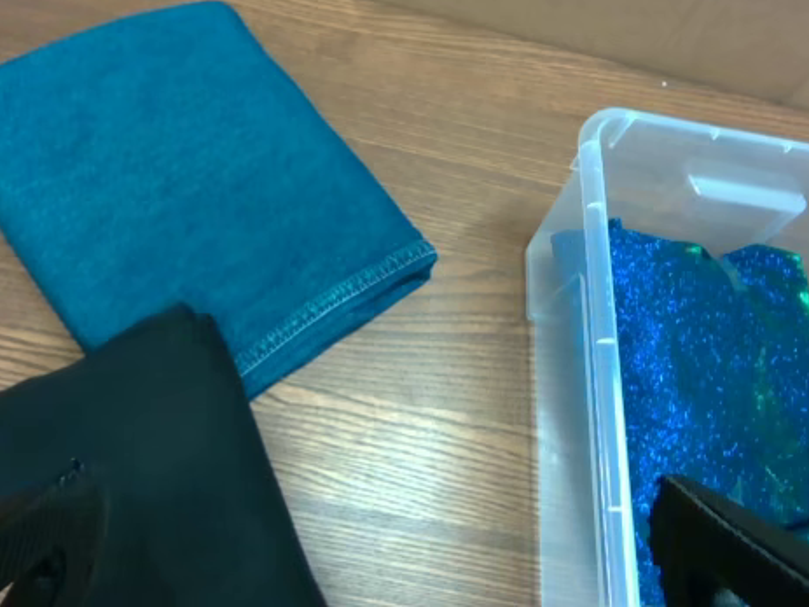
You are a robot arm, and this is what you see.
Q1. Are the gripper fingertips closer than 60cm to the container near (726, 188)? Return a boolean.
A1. true

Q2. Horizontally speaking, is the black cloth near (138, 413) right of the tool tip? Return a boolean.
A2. false

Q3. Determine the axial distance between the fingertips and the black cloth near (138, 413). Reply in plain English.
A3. Roughly 16.4cm.

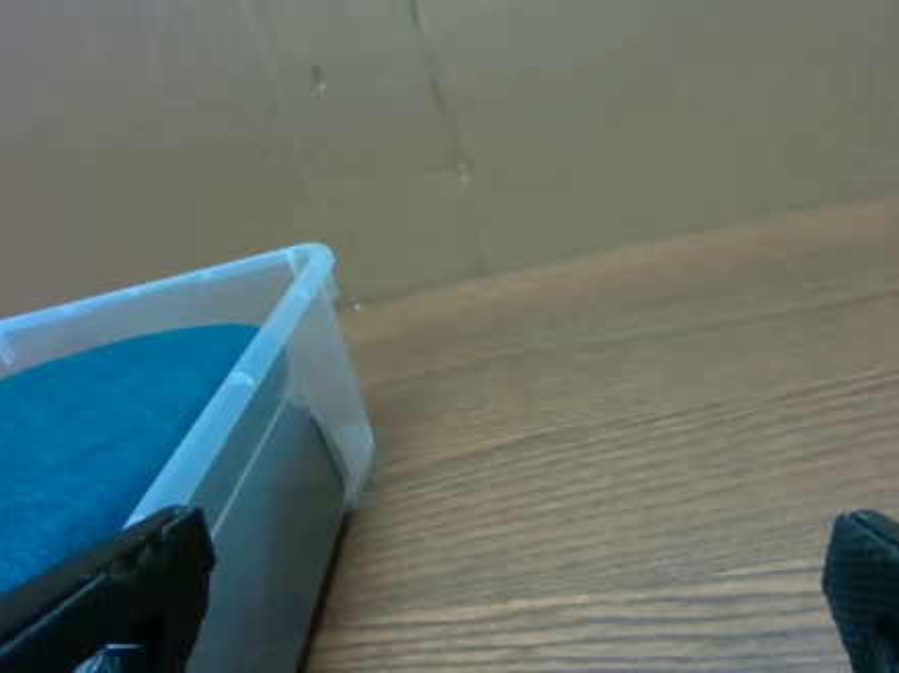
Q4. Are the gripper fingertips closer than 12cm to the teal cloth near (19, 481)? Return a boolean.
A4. false

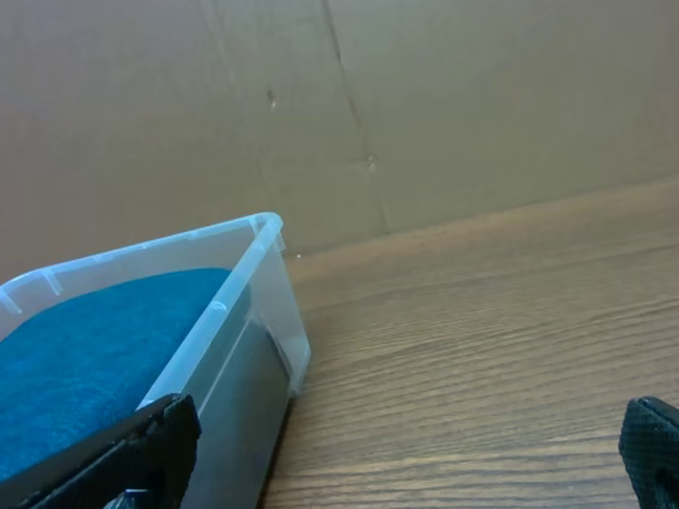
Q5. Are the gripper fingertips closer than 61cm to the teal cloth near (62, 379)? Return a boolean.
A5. true

